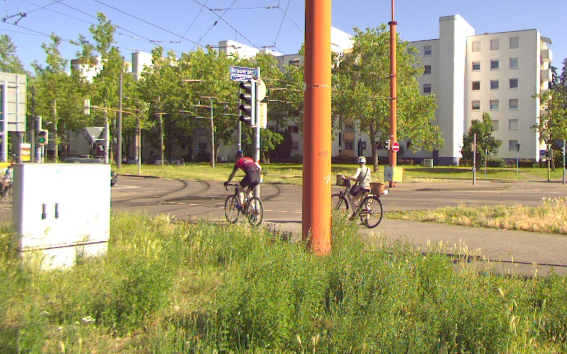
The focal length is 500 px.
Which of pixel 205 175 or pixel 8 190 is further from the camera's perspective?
pixel 205 175

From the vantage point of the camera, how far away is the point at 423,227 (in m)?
10.9

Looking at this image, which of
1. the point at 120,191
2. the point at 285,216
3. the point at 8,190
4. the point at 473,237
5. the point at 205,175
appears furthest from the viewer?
the point at 205,175

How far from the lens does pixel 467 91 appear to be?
70.3 meters

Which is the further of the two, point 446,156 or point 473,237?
point 446,156

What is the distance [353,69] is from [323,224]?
48.3 metres

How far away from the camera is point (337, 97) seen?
53.7 meters

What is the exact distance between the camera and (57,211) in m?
7.22

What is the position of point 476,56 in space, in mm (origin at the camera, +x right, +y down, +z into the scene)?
(27858, -16785, 69464)

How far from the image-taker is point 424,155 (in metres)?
65.2

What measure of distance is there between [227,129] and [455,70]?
34.1 metres

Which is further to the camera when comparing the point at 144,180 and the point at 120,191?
the point at 144,180

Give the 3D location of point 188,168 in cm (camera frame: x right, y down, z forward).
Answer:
(-860, -78, 4789)

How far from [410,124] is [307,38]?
47003 millimetres

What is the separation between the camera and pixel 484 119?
191 feet

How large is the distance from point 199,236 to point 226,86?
55323mm

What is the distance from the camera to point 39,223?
711 cm

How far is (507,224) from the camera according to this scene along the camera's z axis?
11.2 m

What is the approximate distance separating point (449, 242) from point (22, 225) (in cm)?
664

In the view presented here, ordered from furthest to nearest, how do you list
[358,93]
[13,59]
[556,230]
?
[13,59], [358,93], [556,230]

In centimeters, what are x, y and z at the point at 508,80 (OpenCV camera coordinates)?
(3312, -1361, 7023)

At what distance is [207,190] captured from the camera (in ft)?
85.5

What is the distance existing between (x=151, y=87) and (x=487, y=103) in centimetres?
4502
